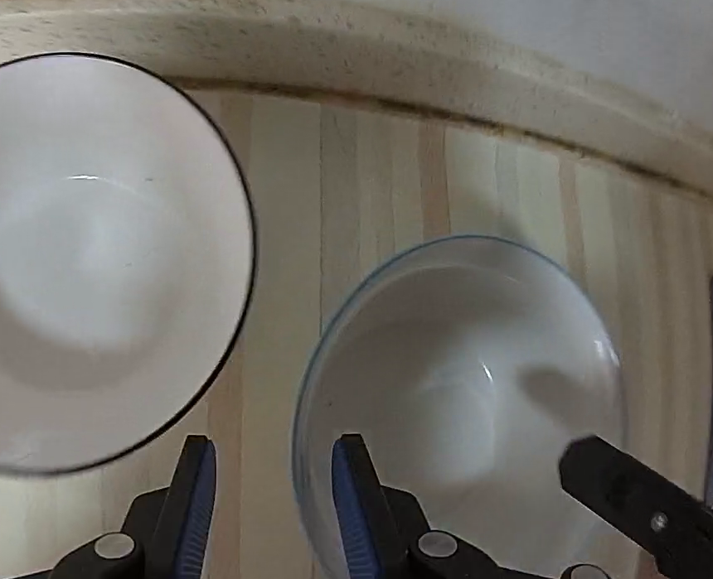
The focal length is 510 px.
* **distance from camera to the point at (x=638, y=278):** 27.1 cm
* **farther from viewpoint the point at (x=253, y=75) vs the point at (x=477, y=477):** the point at (x=253, y=75)
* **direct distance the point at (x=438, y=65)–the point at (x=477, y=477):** 18.0 cm
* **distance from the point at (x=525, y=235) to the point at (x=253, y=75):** 14.8 cm
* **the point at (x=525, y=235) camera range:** 24.2 cm
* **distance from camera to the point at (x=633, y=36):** 21.4 cm
